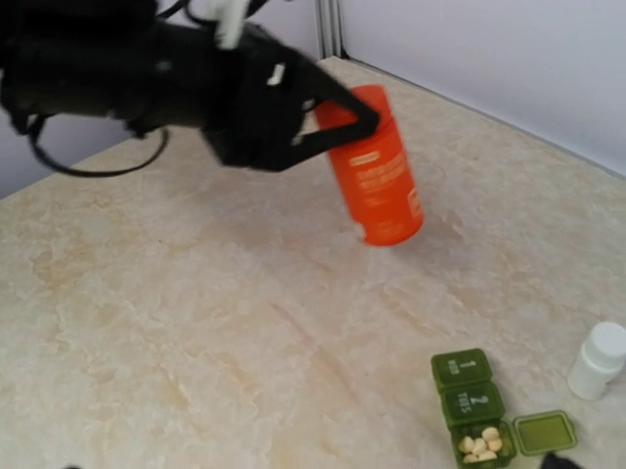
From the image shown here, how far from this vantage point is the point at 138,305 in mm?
455

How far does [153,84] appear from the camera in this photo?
23.4cm

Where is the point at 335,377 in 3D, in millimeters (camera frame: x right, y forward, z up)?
(21, 376, -110)

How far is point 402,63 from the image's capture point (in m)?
0.798

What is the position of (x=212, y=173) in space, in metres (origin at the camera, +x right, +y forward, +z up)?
(-0.119, 0.613, 0.077)

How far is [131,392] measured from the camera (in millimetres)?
382

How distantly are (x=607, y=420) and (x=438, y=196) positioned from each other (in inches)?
11.27

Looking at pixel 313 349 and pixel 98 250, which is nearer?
pixel 313 349

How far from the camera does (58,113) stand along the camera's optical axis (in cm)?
23.0

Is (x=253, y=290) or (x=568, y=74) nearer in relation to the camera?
(x=253, y=290)

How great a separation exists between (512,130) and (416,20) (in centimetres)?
24.4

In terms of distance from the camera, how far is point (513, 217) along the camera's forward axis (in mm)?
492

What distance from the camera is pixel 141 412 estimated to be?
14.43 inches

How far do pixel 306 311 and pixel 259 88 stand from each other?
237 millimetres

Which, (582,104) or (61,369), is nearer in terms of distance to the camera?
(61,369)

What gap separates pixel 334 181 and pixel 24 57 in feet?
1.314

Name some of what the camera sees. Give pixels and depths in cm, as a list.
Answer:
- pill box (472, 405): 31.8 cm

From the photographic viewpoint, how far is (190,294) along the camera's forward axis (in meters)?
0.459
